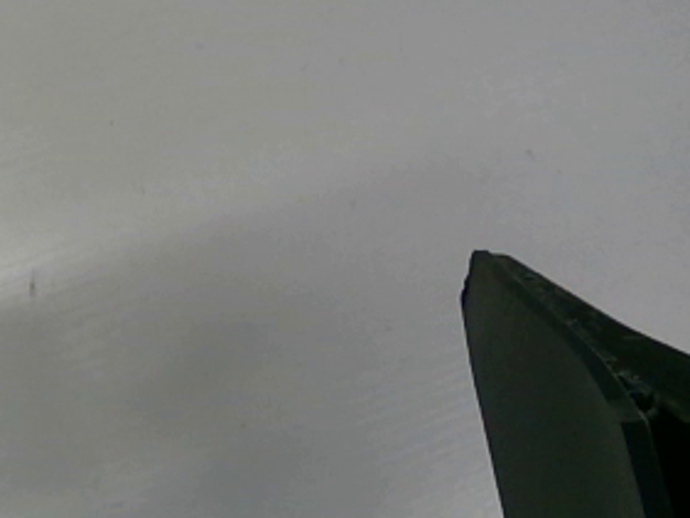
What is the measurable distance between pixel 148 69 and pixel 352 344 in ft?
0.41

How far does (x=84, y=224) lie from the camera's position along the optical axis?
12.92 inches

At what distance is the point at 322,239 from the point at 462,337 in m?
0.07

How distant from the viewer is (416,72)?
14.84 inches

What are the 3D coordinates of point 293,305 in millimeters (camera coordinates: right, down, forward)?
(-19, 16, 351)

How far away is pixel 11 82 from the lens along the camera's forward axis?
324 millimetres

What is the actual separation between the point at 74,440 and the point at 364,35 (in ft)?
0.60

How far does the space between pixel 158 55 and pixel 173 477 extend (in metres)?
0.15

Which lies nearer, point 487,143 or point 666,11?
point 487,143

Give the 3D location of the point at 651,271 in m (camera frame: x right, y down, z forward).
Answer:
(0.121, 0.004, 0.402)

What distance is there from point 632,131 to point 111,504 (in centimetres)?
25.1

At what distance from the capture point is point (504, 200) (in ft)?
1.26

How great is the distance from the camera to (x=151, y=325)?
0.33 metres

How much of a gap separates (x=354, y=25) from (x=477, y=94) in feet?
0.18

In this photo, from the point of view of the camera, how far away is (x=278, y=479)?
343mm

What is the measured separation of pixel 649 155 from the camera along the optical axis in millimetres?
408

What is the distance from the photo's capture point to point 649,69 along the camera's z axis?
413mm

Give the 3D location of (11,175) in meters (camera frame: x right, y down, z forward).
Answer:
(-0.115, -0.028, 0.321)

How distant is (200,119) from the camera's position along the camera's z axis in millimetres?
346
